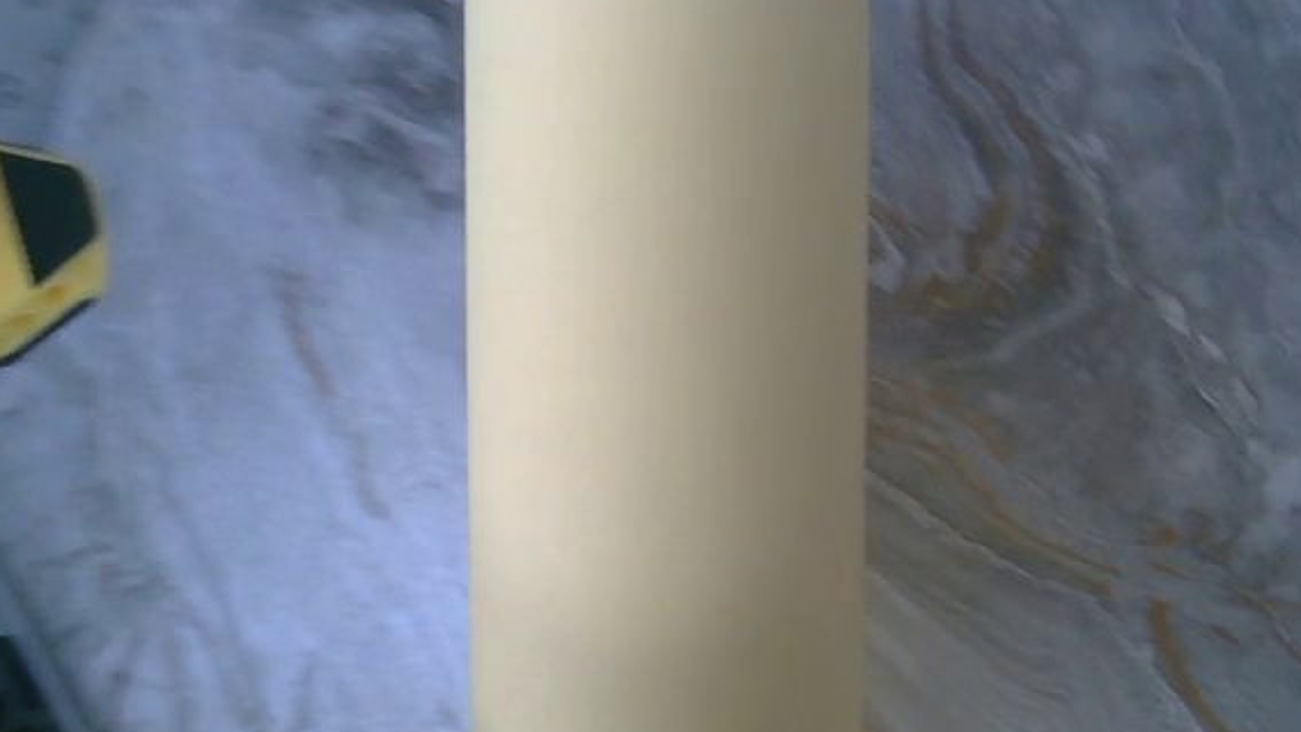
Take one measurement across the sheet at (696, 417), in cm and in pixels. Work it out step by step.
Physical size ≈ 2.2 cm
Endpoints: (469, 417), (863, 417)
Apparent size = 863 - 469 = 394 px
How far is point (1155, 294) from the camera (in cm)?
15.0
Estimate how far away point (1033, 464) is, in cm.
15.9
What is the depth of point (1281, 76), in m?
0.142
